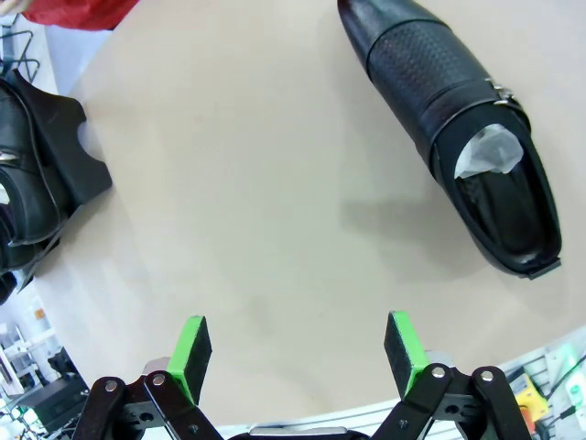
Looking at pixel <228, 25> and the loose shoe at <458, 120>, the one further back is pixel <228, 25>.
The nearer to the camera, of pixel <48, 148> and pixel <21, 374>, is pixel <48, 148>.
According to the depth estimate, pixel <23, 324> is 279.3 cm from the camera.
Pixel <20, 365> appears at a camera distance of 298.3 cm.
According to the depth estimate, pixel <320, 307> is 34.4 cm from the camera.
